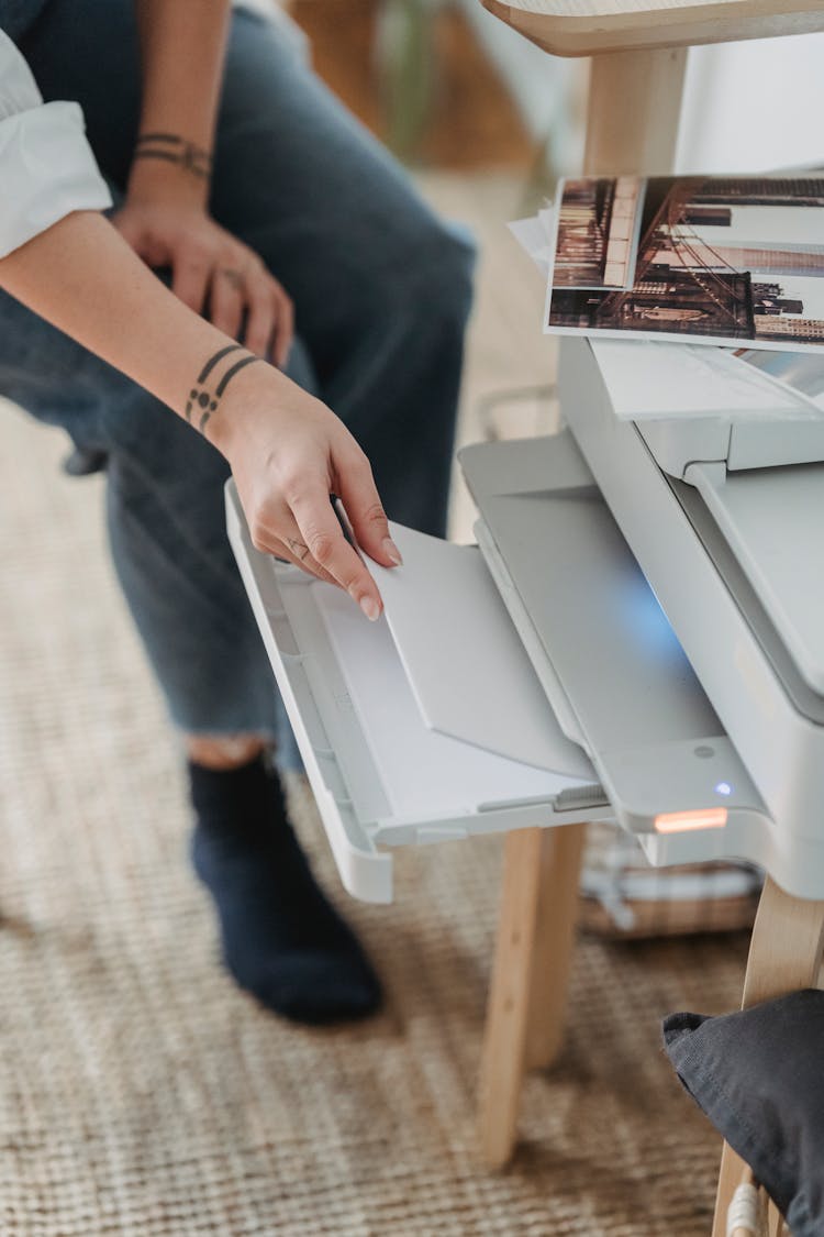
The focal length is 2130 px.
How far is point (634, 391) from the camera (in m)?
1.214
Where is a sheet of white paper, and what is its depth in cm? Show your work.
Pixel: (405, 735)
Edges: (311, 586), (485, 802)
Size in the image = sqrt((485 - 311)**2 + (802 - 586)**2) = 277 px
Actual size ~ 15.8 cm
Distance from the camera = focal length * actual size / size in the image = 2130 * 15.8 / 277 = 121.5 cm
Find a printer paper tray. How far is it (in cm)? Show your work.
Pixel: (386, 731)
Edges: (226, 501), (497, 831)
Size in the image = sqrt((497 - 226)**2 + (831 - 501)**2) = 427 px
Actual size ~ 24.3 cm
Distance from the camera = focal length * actual size / size in the image = 2130 * 24.3 / 427 = 121.2 cm
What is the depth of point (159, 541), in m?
1.665
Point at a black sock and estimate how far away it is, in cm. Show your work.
Pixel: (274, 901)
Edges: (199, 764), (333, 1019)
Size in the image = sqrt((333 - 199)**2 + (1019 - 764)**2) = 288 px
Actual size ~ 24.9 cm
Distance from the camera = focal length * actual size / size in the image = 2130 * 24.9 / 288 = 184.2 cm
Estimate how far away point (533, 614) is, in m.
1.270
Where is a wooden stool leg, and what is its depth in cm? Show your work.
Pixel: (525, 973)
Edges: (493, 1167), (549, 830)
Size in the image = sqrt((549 - 493)**2 + (1167 - 830)**2) = 342 px
Actual size ~ 25.6 cm
Distance from the camera = focal length * actual size / size in the image = 2130 * 25.6 / 342 = 159.4 cm
